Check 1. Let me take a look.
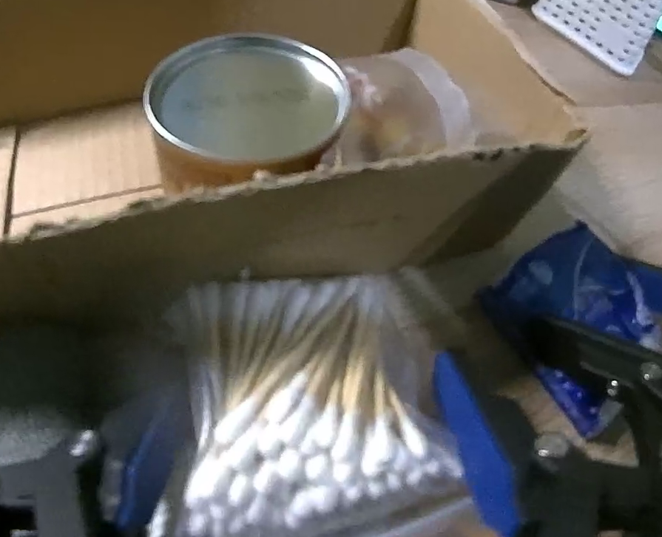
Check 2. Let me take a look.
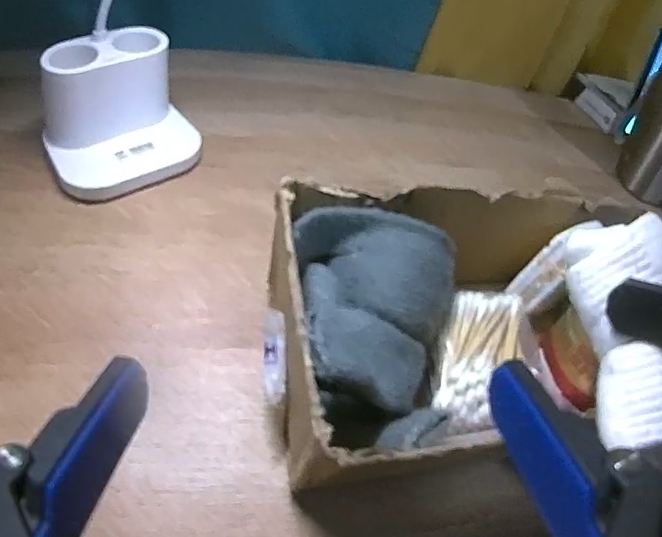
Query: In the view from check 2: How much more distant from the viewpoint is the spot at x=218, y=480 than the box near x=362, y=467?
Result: Looks like 41 mm.
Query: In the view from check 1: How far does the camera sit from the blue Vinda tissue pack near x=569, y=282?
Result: That's 147 mm.
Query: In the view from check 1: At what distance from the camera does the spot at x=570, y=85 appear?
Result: I'd say 262 mm.
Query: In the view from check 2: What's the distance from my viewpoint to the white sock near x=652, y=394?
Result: 116 mm or so.
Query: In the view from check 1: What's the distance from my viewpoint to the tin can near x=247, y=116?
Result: Maybe 109 mm.
